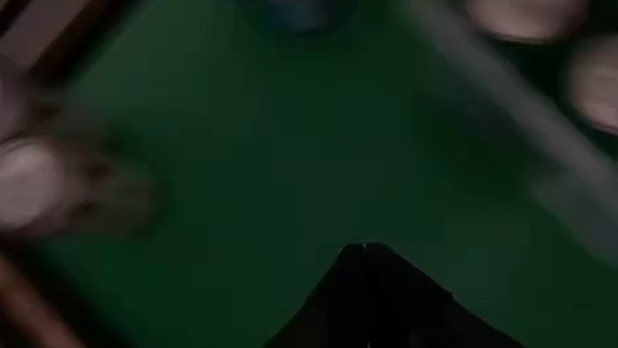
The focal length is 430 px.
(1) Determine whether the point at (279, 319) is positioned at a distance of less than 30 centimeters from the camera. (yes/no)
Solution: no
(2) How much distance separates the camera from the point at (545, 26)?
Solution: approx. 23.8 centimeters
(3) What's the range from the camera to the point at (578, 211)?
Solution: approx. 34.0 centimeters
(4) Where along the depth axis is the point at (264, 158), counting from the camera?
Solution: approx. 38.2 centimeters
